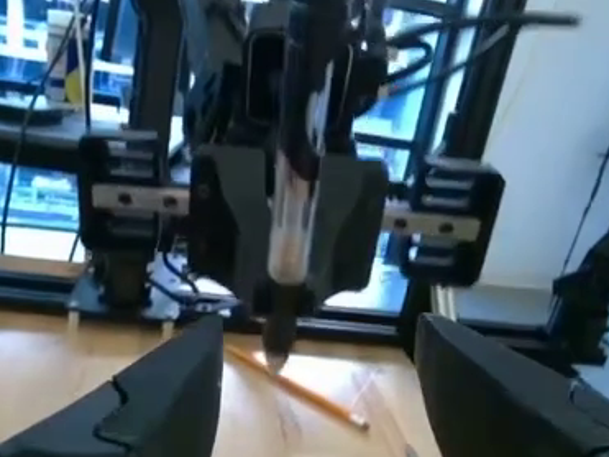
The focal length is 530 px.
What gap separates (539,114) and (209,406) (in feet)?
10.813

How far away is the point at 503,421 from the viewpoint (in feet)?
0.245

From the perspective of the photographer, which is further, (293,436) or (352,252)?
(293,436)

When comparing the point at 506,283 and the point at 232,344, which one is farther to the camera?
the point at 506,283

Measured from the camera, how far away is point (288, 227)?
159 mm

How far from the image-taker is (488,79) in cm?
61.4

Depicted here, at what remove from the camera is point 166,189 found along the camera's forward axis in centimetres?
22.8

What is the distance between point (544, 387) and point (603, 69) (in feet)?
11.252

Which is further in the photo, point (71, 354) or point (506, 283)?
point (506, 283)

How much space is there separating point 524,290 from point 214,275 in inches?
141.30

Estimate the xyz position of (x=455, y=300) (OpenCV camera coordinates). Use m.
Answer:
(0.181, 0.087, 0.664)

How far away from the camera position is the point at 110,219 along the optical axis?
0.230 m

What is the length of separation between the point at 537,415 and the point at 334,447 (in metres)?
0.445

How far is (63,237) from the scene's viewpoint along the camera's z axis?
8.285 feet

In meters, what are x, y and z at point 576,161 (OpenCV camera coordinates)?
(1.542, -0.376, 3.189)

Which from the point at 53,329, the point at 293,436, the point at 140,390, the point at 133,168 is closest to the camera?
the point at 140,390

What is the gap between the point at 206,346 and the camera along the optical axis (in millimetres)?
86

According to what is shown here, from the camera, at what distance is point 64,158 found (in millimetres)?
870

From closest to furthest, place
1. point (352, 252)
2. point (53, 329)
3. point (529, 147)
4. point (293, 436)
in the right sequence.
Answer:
point (352, 252), point (293, 436), point (53, 329), point (529, 147)

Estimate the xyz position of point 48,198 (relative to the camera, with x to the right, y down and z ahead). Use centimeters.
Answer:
(-133.2, -15.9, 264.9)

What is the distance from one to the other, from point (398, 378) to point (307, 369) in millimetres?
109

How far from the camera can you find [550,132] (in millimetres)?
3101

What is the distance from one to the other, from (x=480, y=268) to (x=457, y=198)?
0.039 m
